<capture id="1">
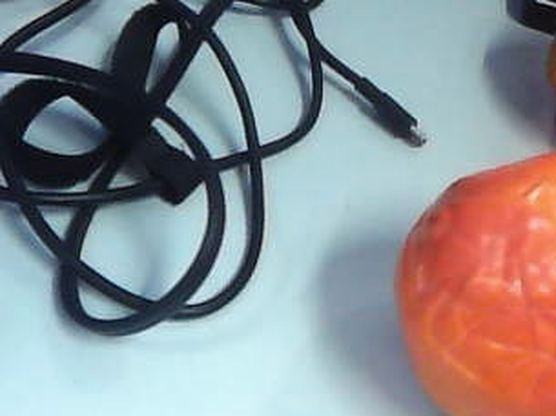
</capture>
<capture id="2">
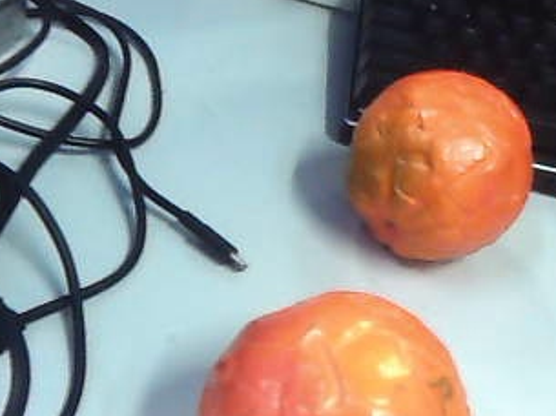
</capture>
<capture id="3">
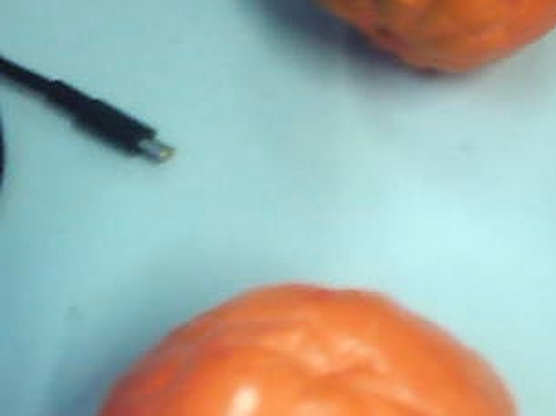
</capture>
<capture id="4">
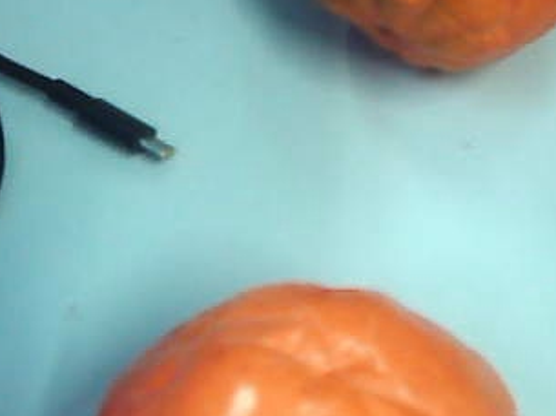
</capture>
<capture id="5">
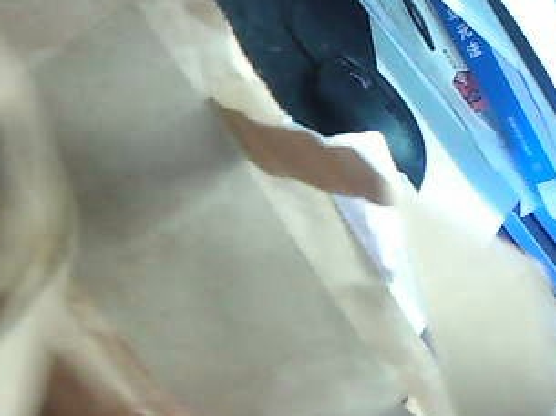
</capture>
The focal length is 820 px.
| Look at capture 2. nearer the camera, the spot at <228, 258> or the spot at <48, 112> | The spot at <228, 258>. |
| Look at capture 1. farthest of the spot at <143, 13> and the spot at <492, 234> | The spot at <143, 13>. |
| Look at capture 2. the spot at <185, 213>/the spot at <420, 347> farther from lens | The spot at <185, 213>. |
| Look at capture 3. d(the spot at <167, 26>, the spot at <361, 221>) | 8 centimetres. |
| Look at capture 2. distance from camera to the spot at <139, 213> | 32 centimetres. |
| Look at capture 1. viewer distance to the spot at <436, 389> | 20 centimetres. |
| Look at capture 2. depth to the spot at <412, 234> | 32 centimetres. |
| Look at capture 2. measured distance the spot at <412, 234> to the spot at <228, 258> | 7 centimetres. |
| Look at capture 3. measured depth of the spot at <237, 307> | 13 centimetres. |
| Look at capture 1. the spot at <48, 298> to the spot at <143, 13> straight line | 11 centimetres. |
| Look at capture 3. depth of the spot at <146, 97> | 22 centimetres. |
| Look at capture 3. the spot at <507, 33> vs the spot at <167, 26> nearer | The spot at <507, 33>. |
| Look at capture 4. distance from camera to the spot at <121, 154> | 21 centimetres. |
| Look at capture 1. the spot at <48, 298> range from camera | 23 centimetres. |
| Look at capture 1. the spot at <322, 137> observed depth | 29 centimetres. |
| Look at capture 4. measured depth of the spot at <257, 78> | 22 centimetres. |
